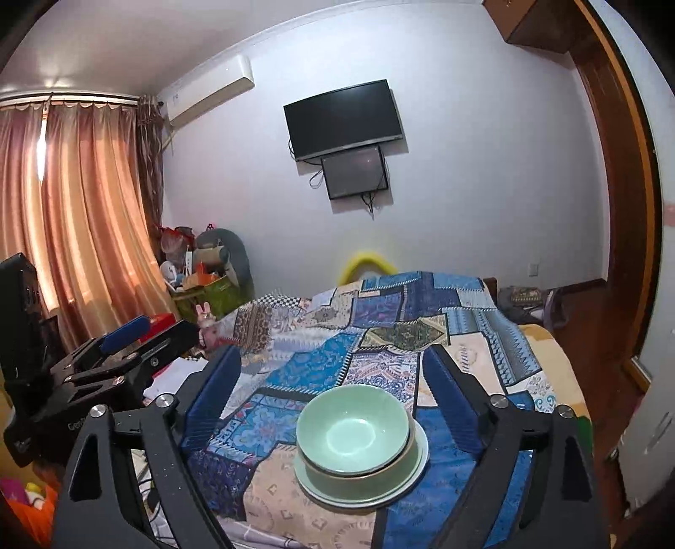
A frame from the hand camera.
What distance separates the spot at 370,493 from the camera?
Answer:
Approximately 0.234 meters
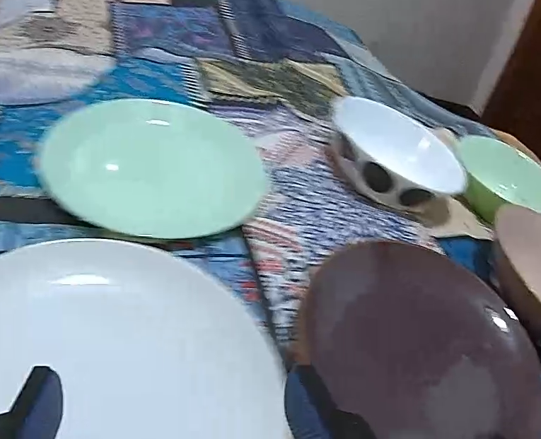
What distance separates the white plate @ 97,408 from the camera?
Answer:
Approximately 0.186 meters
